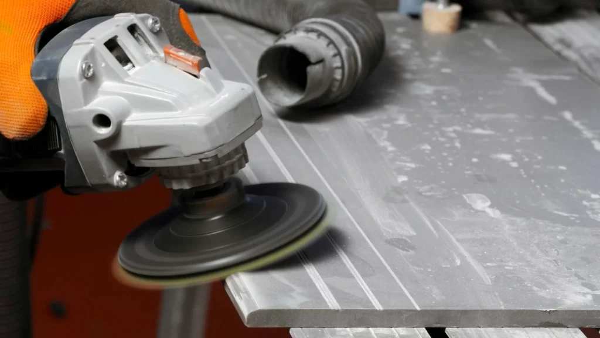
For this photo, is the polishing disc at 221,234 or the hose end nozzle at 309,66 closer to the camera?
polishing disc

To pick up the gray plastic housing at 145,105, how wide is it across (cm)?
8.5

Any idea how wide the hose end nozzle at 309,66 is (cm)?
6.1

Need the polishing disc at 221,234's length. In cm, please.
12.5

